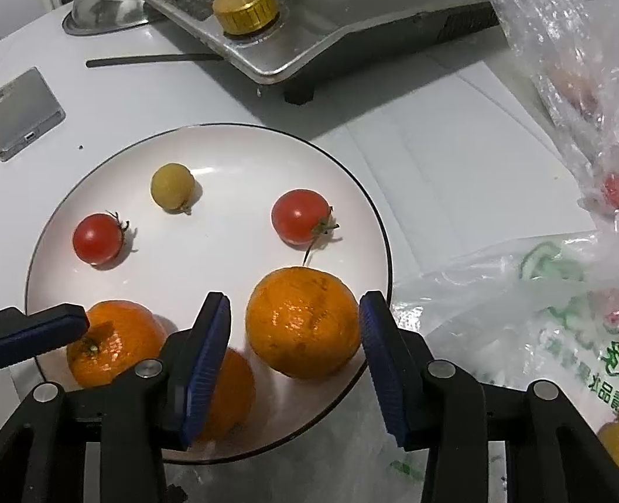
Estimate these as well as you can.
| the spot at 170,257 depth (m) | 0.179 |
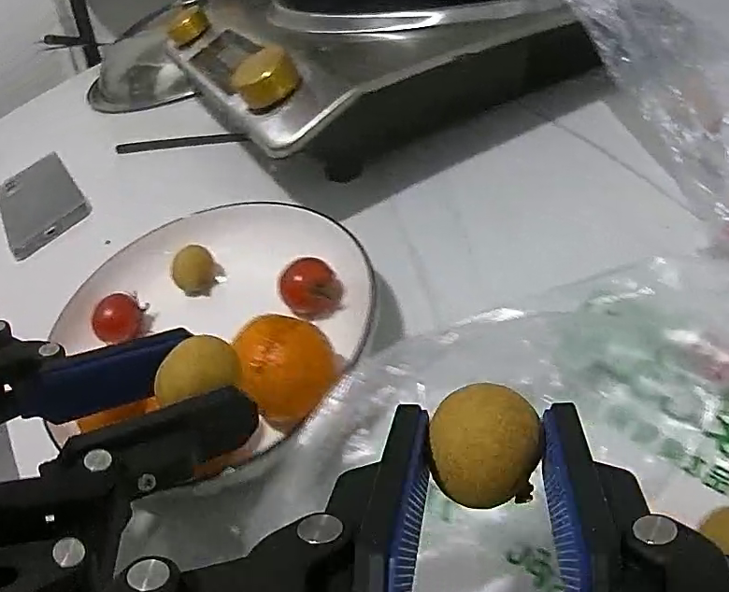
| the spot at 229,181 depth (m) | 0.410 |
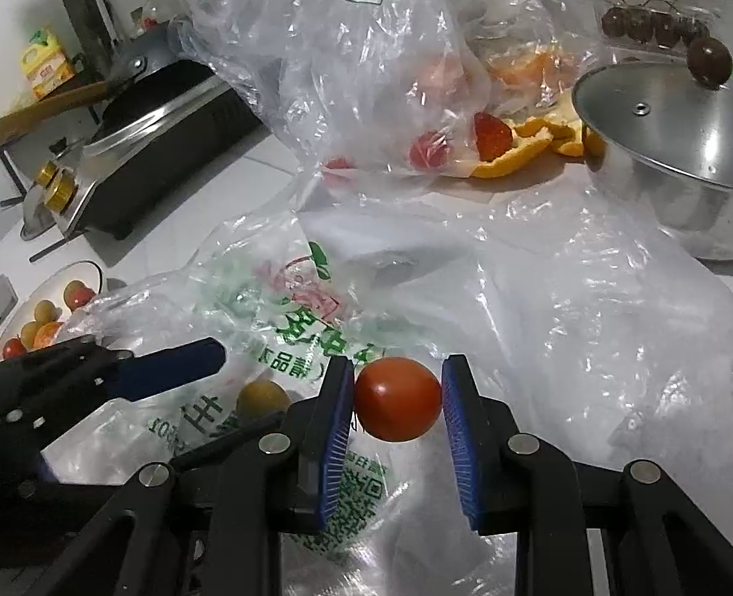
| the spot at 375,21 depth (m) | 0.227 |
